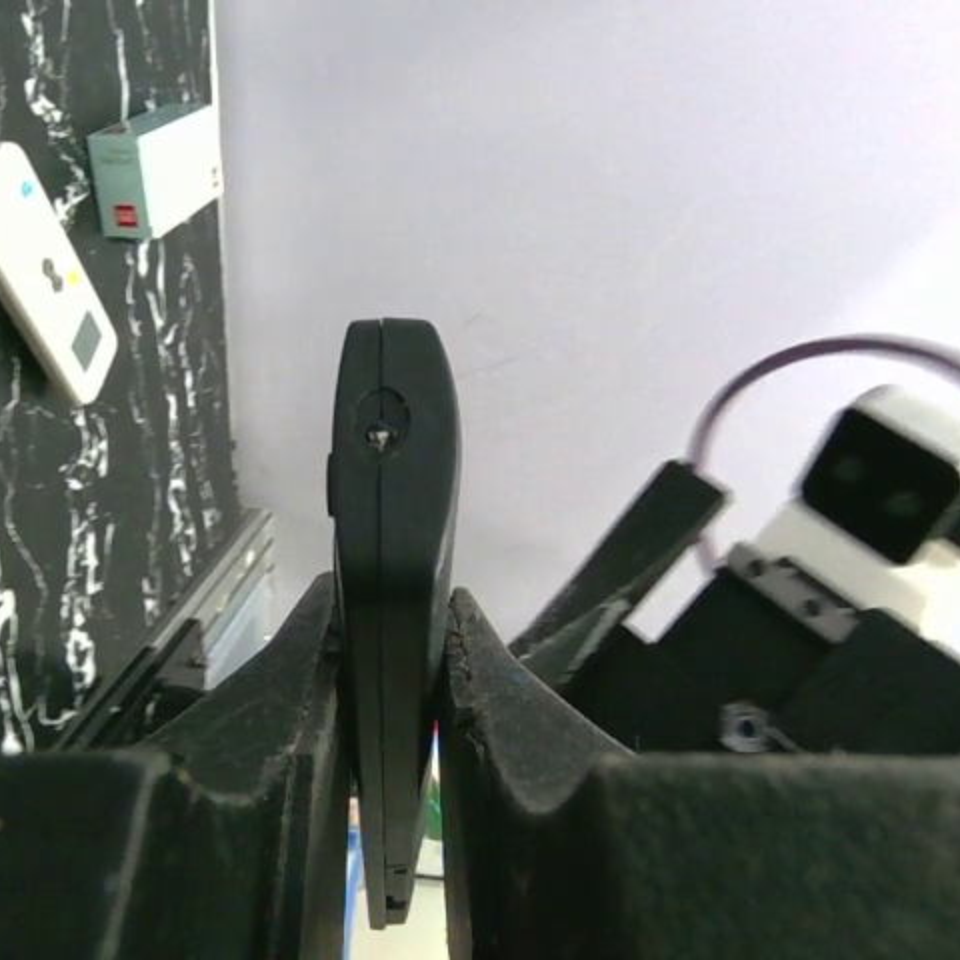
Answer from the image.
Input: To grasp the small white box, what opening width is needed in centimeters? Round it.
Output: Best guess: 7 centimetres.
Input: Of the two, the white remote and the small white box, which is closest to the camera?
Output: It looks like the white remote is nearer.
